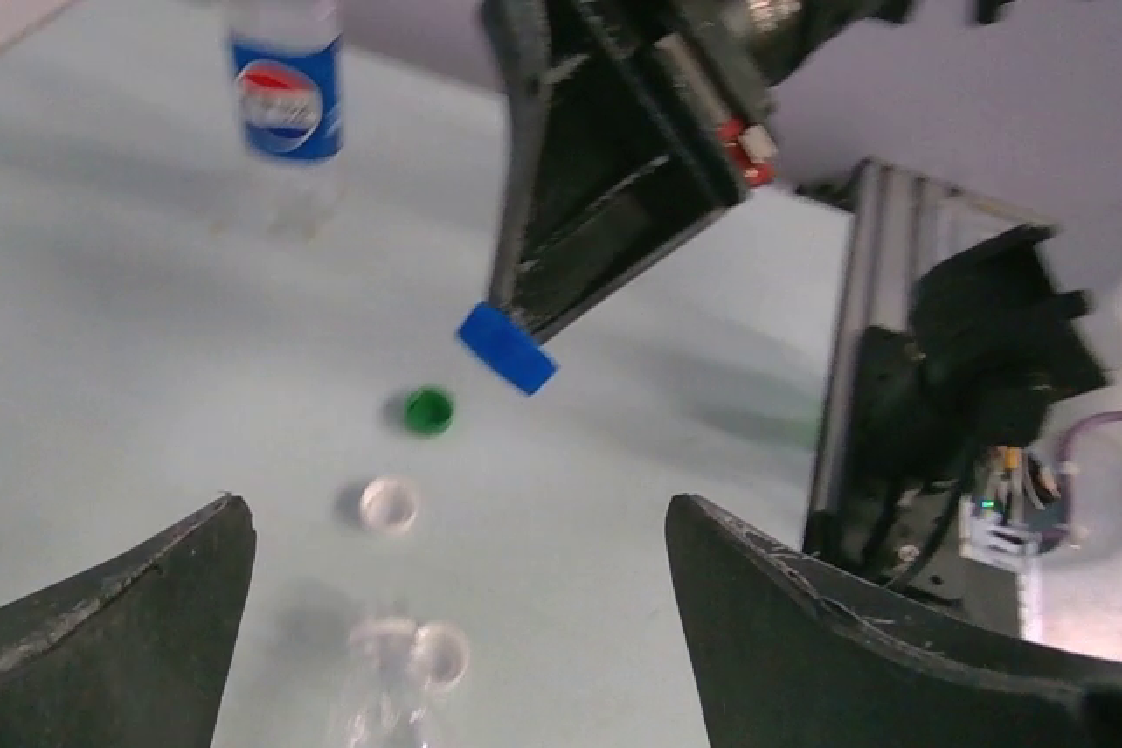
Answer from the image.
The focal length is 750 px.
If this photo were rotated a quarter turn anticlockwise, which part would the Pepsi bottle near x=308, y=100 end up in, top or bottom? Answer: bottom
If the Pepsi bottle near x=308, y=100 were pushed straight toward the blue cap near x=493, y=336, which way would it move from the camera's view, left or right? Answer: right
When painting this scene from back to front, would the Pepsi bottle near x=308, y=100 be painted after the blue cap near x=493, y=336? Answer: no
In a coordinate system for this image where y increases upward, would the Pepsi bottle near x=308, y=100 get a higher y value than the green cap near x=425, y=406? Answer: yes
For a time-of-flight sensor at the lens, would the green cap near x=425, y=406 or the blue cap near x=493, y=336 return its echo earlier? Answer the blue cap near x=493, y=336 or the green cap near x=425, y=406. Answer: the blue cap
